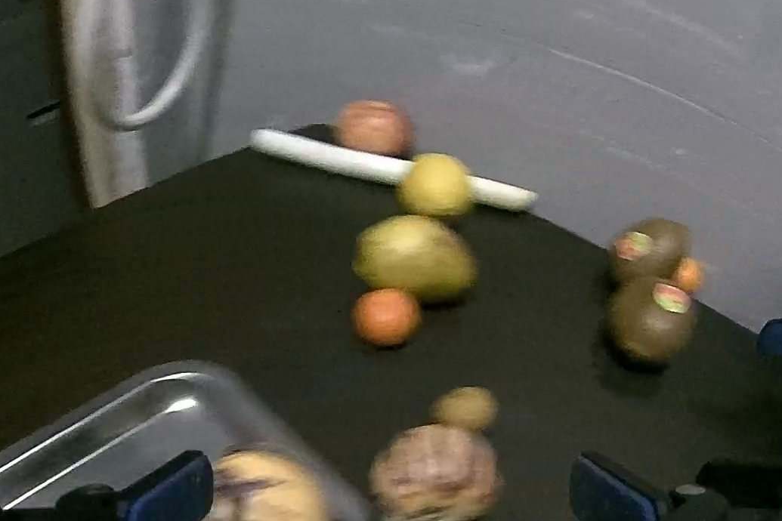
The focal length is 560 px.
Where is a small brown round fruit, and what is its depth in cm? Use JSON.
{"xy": [367, 125], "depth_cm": 46.7}
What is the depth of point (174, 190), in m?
0.433
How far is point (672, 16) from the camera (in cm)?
31.5
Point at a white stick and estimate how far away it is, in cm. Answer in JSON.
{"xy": [300, 149], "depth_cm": 47.0}
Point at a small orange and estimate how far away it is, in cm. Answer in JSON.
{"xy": [387, 312], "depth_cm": 30.9}
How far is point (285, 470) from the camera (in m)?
0.203
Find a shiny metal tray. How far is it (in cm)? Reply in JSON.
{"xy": [174, 408], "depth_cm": 27.1}
